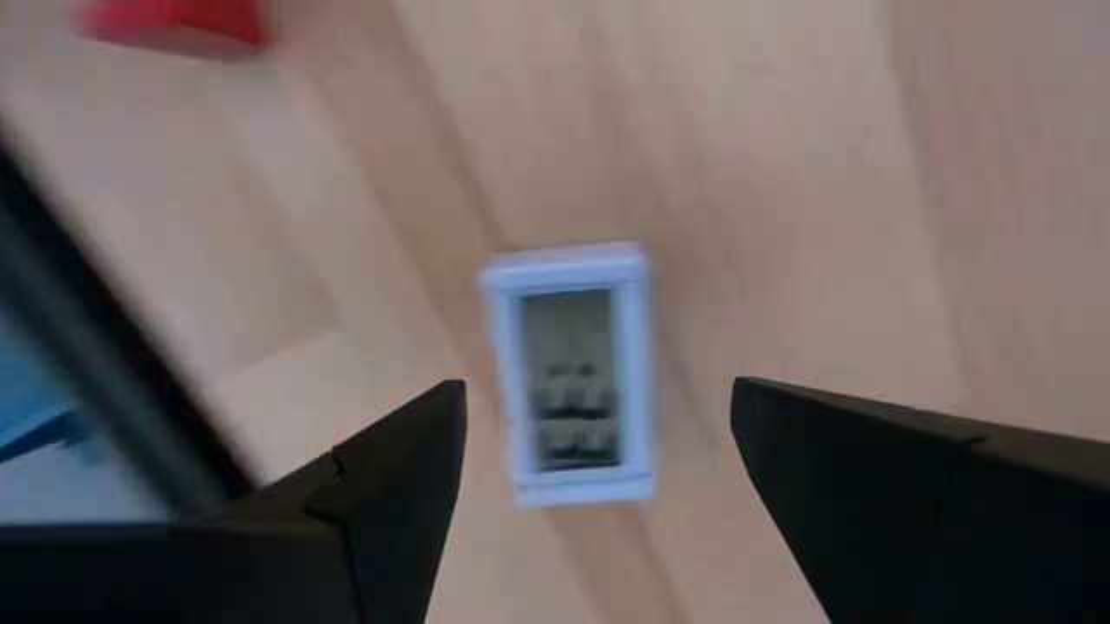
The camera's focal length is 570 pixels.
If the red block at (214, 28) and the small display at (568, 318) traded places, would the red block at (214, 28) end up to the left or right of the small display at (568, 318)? right
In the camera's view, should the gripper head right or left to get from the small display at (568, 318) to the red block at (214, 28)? left
